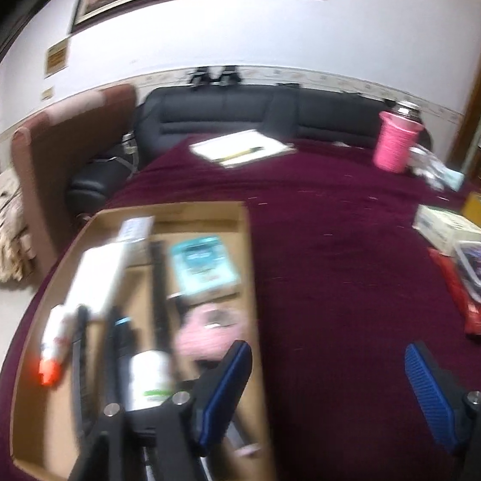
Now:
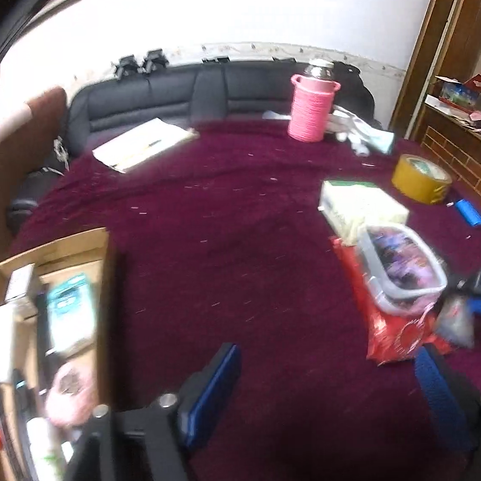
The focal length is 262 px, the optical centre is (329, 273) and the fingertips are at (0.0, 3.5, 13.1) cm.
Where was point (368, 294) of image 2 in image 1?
[463, 288]
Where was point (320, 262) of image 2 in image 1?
[422, 265]
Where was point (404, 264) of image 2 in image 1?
out of view
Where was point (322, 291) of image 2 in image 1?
[427, 285]
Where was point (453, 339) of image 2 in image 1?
out of view
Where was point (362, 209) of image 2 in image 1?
[457, 228]
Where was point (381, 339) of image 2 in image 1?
[474, 320]
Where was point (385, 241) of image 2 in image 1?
[472, 252]
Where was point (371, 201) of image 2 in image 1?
[461, 223]
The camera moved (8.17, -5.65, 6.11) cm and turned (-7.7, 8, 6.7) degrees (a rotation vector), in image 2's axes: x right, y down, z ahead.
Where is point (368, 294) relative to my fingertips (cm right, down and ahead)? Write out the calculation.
Same point in image 1: (463, 288)
Lens distortion: large, but it has little effect on this depth
Corrected for the turn = (463, 288) rotated by (7.7, -8, -6.7) degrees = (419, 240)
Parallax in y = 240 - 294 = -54 px
Pixels from centre = 240 - 273 = -33 px
Depth = (focal length · move down - pixels from centre · move ahead) / parallax = (262 · (-5.65) - (-33) · 6.11) / (-54) = (-1480.3 - (-201.63)) / (-54) = -1278.67 / (-54) = 23.7 cm
Right of the camera = (x - centre x) · depth / focal length = (368 - 329) · 23.7 / 262 = 3.5 cm
Down from the camera = (y - centre y) · depth / focal length = (294 - 273) · 23.7 / 262 = 1.9 cm
From the fingertips = (right, down, depth) - fingertips = (3.5, 1.9, 23.7) - (0.0, 3.5, 13.1) = (3.5, -1.6, 10.6) cm
Is that point where the fingertips would close? no
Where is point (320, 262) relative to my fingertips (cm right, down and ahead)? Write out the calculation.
Same point in image 1: (422, 265)
Lens distortion: too large to triangulate
Estimated depth ≈ 28.6 cm
Right of the camera = (x - centre x) · depth / focal length = (320 - 329) · 28.6 / 262 = -1.0 cm
Down from the camera = (y - centre y) · depth / focal length = (262 - 273) · 28.6 / 262 = -1.2 cm
From the fingertips = (right, down, depth) - fingertips = (-1.0, -1.2, 28.6) - (0.0, 3.5, 13.1) = (-1.0, -4.7, 15.5) cm
Is that point where the fingertips would close? no
